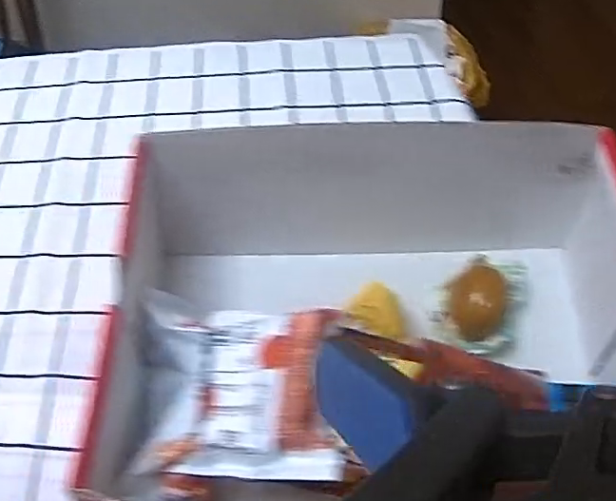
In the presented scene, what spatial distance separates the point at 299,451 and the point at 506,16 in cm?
193.1

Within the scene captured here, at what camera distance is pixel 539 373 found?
40.8cm

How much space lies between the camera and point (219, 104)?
555mm

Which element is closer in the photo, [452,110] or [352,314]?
[352,314]

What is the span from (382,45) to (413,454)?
1.847 feet

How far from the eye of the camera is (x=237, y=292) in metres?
0.439

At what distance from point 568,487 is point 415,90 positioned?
0.522 m

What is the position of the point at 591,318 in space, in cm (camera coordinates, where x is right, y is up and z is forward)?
(17.7, -4.4, 41.1)

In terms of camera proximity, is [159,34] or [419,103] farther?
[159,34]

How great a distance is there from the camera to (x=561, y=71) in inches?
71.11

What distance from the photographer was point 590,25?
1.965 meters

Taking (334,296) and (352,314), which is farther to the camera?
(334,296)

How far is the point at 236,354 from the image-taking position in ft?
1.081

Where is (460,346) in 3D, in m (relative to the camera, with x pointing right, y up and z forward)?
(0.091, -0.056, 0.411)

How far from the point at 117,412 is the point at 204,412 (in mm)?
41

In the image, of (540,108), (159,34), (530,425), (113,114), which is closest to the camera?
(530,425)

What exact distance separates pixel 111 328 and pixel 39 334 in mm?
140

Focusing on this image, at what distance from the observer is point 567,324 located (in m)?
0.431

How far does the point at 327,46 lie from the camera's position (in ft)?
1.982

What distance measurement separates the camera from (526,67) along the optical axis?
71.50 inches

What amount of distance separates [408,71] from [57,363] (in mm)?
368

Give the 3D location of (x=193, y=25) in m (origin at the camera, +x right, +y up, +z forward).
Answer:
(-0.214, 0.438, 1.321)

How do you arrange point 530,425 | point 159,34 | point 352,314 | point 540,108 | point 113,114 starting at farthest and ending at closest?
point 540,108 → point 159,34 → point 113,114 → point 352,314 → point 530,425
